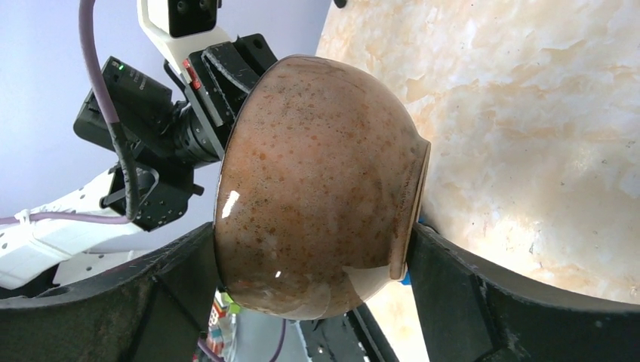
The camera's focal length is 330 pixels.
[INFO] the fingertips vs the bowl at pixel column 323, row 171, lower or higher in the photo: lower
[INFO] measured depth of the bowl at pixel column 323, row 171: 11.1 cm
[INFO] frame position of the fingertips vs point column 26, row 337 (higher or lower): higher
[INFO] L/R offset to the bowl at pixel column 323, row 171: right 0.5 cm
